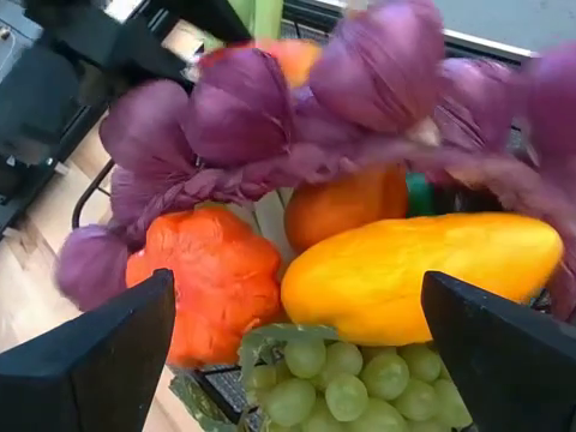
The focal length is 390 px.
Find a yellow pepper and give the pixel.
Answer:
(418, 274)

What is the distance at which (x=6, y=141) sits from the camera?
5.52 inches

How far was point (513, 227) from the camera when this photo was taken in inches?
6.68

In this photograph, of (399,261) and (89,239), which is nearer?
(399,261)

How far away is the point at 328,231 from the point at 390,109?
6.8 cm

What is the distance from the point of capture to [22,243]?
486mm

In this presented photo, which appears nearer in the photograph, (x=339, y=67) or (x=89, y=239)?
(x=339, y=67)

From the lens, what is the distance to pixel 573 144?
0.165 metres

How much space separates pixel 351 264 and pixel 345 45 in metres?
0.091

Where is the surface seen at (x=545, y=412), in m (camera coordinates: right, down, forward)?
(0.044, 0.034, 0.069)

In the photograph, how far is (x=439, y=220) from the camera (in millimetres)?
176

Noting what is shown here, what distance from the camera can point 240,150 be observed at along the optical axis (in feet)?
0.597

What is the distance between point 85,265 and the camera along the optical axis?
18.4cm

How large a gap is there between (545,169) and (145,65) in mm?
183

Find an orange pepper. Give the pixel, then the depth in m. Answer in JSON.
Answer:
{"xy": [207, 282], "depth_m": 0.163}

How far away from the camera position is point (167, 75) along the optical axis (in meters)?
0.187

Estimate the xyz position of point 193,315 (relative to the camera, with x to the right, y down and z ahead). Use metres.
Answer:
(-0.041, 0.043, 0.165)

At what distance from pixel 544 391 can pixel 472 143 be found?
125 mm
